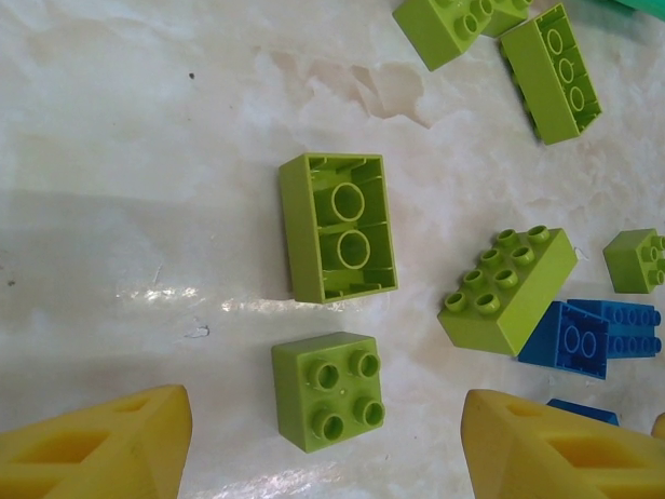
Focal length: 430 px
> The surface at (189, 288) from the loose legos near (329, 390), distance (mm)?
About 54 mm apart.
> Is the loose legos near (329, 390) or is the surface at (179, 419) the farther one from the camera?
Looks like the loose legos near (329, 390).
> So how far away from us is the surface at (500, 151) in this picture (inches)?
The depth is 8.8 in.
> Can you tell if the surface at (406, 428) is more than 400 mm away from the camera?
no
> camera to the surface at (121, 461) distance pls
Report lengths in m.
0.063 m, roughly.
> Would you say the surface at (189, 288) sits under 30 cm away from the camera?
yes
